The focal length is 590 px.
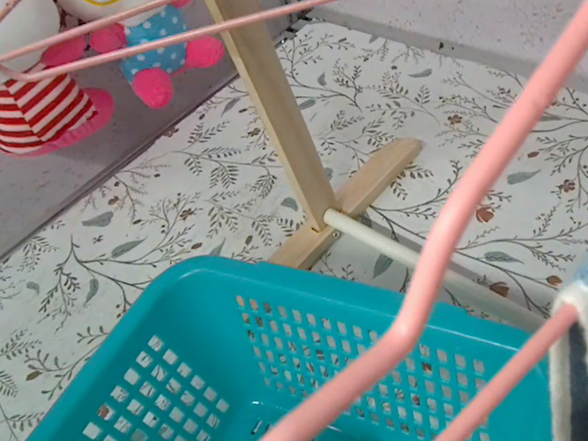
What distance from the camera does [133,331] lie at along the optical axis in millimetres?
385

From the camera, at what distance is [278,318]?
1.248ft

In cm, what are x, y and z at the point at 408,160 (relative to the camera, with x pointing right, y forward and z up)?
(11.1, 55.0, 5.3)

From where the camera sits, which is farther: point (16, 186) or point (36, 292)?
point (16, 186)

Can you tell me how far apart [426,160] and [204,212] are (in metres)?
0.220

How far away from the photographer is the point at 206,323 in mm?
409

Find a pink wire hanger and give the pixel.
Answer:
(516, 107)

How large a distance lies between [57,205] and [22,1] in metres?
0.234

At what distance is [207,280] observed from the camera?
0.397 m

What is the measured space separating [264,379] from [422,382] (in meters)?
0.130

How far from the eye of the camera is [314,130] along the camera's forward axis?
25.17 inches

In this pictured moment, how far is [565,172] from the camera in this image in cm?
47.5

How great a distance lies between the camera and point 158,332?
39.6cm

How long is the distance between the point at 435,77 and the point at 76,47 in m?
0.363

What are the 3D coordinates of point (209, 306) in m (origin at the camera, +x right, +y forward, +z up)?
(-0.048, 0.405, -0.050)

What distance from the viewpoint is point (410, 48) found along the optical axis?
0.679m

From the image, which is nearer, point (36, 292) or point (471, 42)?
point (36, 292)

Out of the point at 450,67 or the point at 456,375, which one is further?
the point at 450,67
